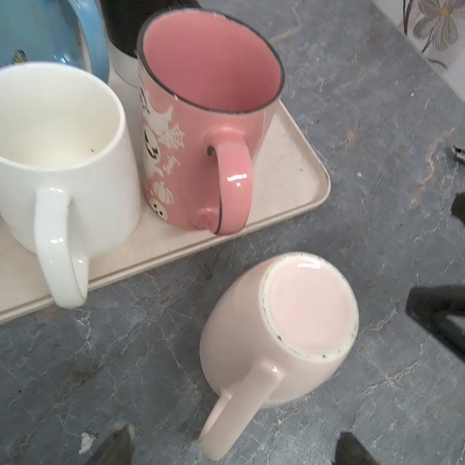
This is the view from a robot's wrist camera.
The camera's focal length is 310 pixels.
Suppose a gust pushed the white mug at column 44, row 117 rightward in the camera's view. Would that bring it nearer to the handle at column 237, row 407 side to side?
yes
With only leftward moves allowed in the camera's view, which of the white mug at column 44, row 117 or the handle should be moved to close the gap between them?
the handle
